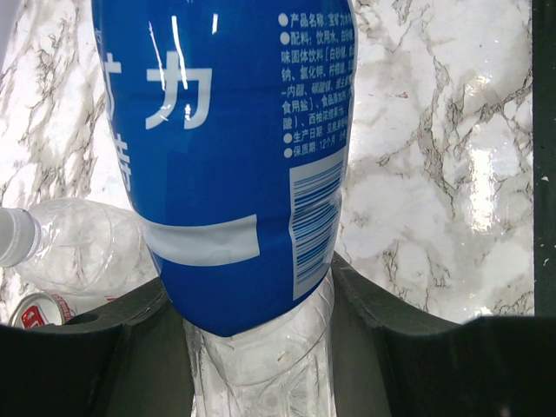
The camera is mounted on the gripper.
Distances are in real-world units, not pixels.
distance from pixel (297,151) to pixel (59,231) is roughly 18.4 centimetres
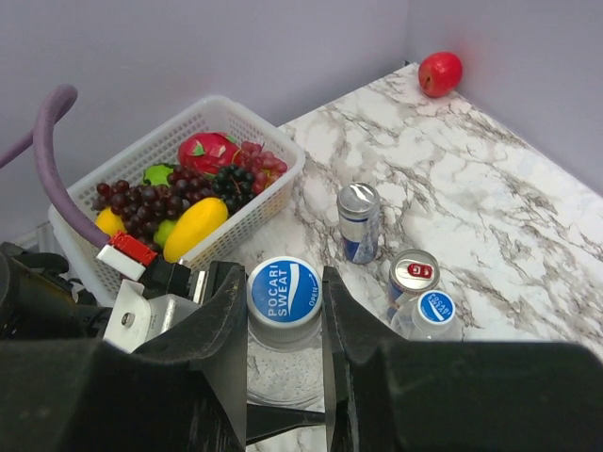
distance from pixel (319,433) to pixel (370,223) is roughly 26.1 centimetres
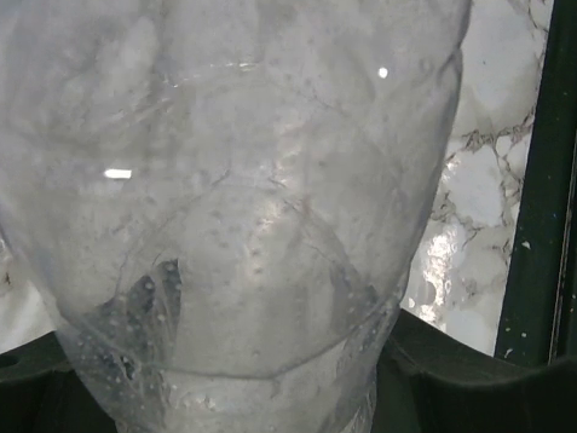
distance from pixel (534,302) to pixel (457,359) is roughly 24.7 centimetres
